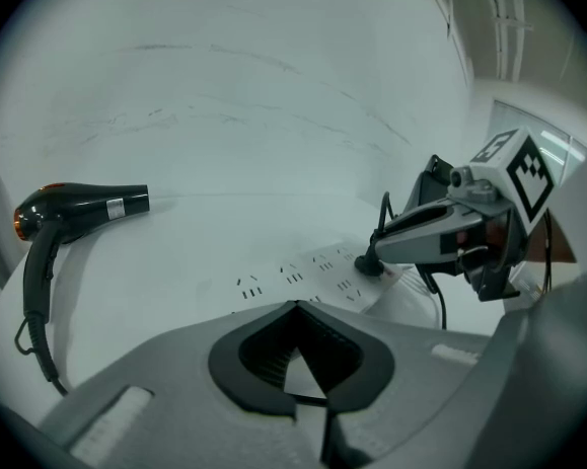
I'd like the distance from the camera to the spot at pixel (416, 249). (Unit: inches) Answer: I'd estimate 4.3 in.
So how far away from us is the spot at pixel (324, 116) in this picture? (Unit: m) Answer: About 0.337 m.
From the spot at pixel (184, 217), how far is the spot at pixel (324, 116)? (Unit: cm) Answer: Best guess: 40.5 cm.
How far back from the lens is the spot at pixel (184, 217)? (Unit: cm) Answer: Maybe 22.9 cm.
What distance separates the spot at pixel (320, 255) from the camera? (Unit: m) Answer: The spot at pixel (320, 255) sits about 0.181 m away.
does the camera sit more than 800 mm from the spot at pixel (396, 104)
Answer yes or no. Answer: No
